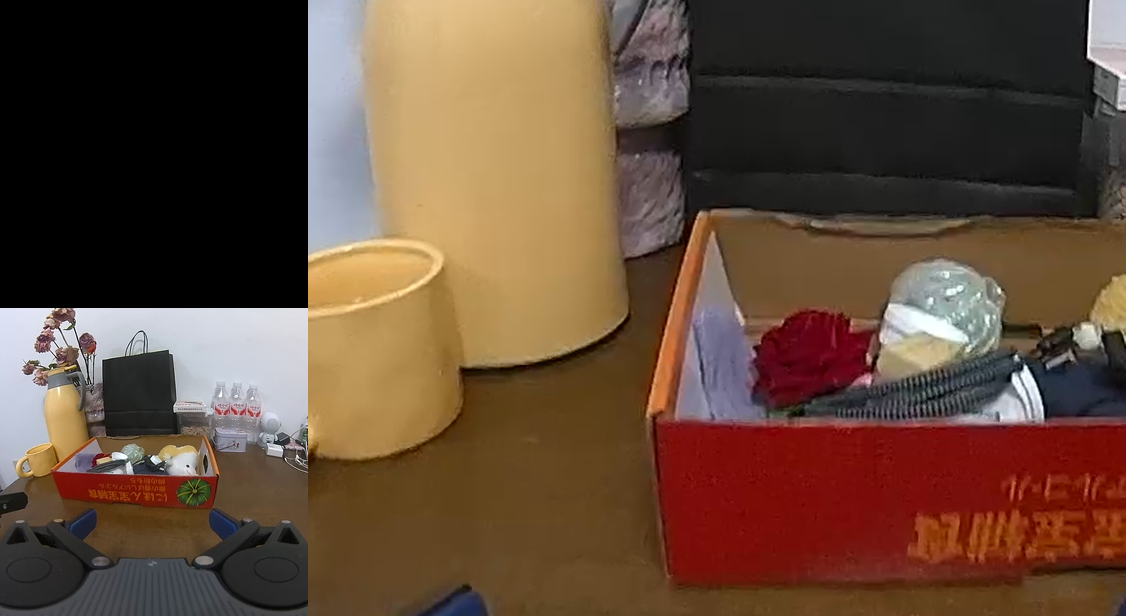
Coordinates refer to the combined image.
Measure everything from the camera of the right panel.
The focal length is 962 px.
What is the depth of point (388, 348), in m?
0.402
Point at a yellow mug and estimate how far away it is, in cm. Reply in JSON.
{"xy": [352, 353], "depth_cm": 39.2}
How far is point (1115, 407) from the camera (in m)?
0.390
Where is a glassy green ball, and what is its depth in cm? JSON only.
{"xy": [942, 304], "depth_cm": 44.3}
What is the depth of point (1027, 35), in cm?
56.9
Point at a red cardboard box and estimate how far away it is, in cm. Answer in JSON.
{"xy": [1061, 515], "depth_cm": 32.9}
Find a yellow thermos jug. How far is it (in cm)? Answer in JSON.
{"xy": [488, 82], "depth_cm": 44.1}
